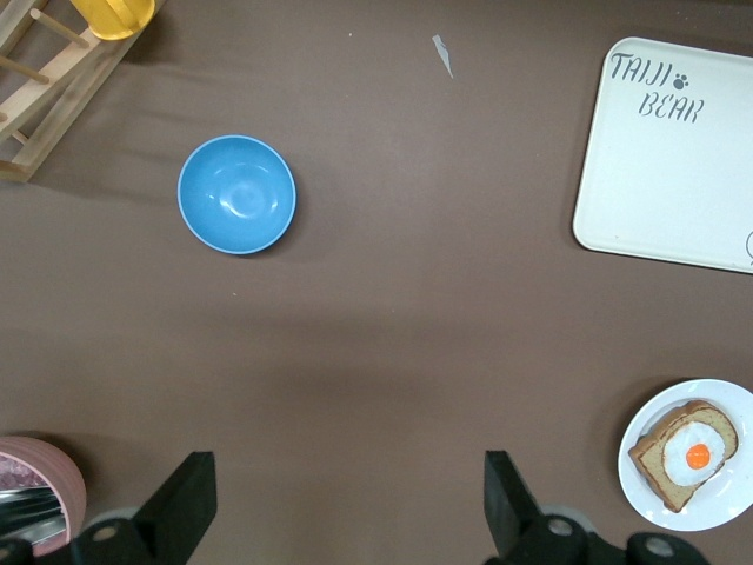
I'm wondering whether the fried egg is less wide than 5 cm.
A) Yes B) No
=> B
